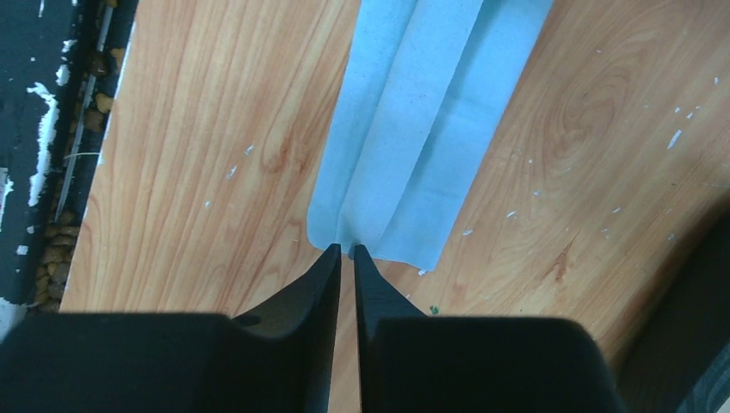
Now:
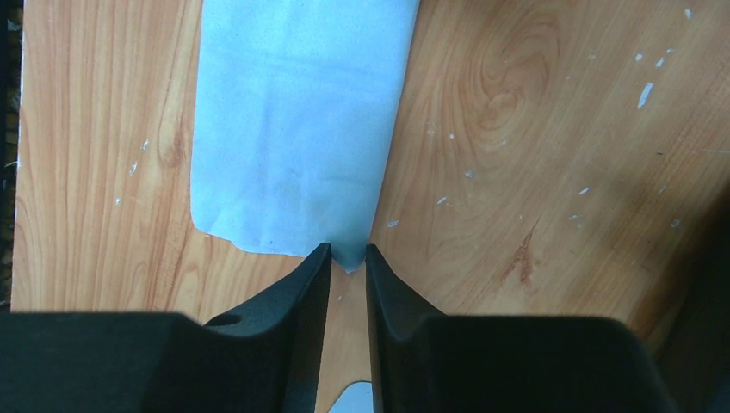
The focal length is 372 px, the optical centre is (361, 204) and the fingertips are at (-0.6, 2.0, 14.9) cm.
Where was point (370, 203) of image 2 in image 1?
[451, 214]
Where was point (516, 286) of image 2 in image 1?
[551, 284]
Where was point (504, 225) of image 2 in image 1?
[554, 236]
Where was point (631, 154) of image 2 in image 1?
[655, 183]
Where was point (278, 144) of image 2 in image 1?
[388, 159]
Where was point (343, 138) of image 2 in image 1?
[441, 158]
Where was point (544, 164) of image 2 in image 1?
[593, 188]
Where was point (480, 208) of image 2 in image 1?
[539, 221]
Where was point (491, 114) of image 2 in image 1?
[564, 145]
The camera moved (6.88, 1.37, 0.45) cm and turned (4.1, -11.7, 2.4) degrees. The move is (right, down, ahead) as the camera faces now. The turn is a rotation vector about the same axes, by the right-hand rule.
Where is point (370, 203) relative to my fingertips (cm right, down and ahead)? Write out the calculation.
In image 1: (451, 214)
Lens distortion: small
Without the rotation = (451, 214) rotated by (-4.1, 11.7, -2.4) degrees = (538, 237)
Shift in x = 538 − 370 = 168 px
Pixels from centre = 538 − 361 = 177 px
Depth = (focal length × move right − pixels from centre × move ahead) / shift = (372 × 6.88 − 177 × 0.45) / 168 = (2559.36 − 79.65) / 168 = 2479.71 / 168 = 14.8 cm
Right of the camera = (x − centre x) × depth / focal length = (370 − 361) × 14.8 / 372 = 0.4 cm
Down from the camera = (y − centre y) × depth / focal length = (203 − 204) × 14.8 / 372 = 0.0 cm
From the fingertips = (right, down, depth) − fingertips = (0.4, 0.0, 14.8) − (-0.6, 2.0, 14.9) = (1.0, -2.0, -0.1) cm
Would the fingertips close on that exact spot? maybe
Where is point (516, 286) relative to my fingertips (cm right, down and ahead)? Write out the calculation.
In image 1: (551, 284)
Lens distortion: small
Without the rotation = (551, 284) rotated by (-4.1, 11.7, -2.4) degrees = (669, 315)
Shift in x = 669 − 516 = 153 px
Pixels from centre = 669 − 361 = 308 px
Depth = (focal length × move right − pixels from centre × move ahead) / shift = (372 × 6.88 − 308 × 0.45) / 153 = (2559.36 − 138.6) / 153 = 2420.76 / 153 = 15.8 cm
Right of the camera = (x − centre x) × depth / focal length = (516 − 361) × 15.8 / 372 = 6.6 cm
Down from the camera = (y − centre y) × depth / focal length = (286 − 204) × 15.8 / 372 = 3.5 cm
From the fingertips = (right, down, depth) − fingertips = (6.6, 3.5, 15.8) − (-0.6, 2.0, 14.9) = (7.2, 1.5, 0.9) cm
Would the fingertips close on that exact spot? no
